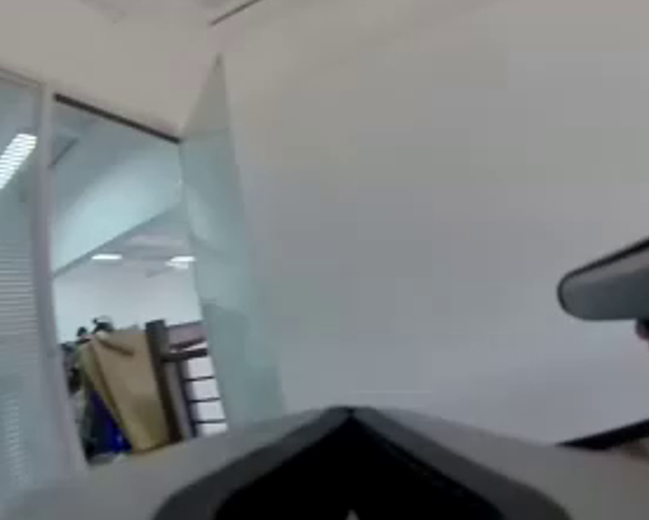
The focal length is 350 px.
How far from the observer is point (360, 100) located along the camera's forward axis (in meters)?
1.475

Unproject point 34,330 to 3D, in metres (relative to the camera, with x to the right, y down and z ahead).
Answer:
(-1.084, 0.281, 1.111)

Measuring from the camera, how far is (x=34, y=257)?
115.8cm

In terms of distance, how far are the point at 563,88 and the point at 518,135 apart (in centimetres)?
25.4

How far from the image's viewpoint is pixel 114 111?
5.519 ft

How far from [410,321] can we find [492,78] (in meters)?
1.024

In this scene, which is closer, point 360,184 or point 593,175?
point 593,175

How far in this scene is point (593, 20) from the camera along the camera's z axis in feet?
3.190

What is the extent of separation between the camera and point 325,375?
1.568 meters

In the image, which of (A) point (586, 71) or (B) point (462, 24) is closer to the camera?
(A) point (586, 71)

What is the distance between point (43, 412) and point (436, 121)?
6.141ft

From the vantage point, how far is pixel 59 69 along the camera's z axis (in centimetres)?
134.4

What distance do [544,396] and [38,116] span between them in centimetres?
232.5

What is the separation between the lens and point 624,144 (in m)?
0.986

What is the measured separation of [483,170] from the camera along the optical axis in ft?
4.115

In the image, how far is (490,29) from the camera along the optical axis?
1187 mm

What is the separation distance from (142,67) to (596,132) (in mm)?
2420

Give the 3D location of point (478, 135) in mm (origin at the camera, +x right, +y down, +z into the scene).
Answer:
(597, -478, 1252)

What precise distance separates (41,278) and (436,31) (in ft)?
6.213

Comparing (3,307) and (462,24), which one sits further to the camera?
(462,24)

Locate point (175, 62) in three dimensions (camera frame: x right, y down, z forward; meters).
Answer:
(-1.039, -1.349, 2.123)
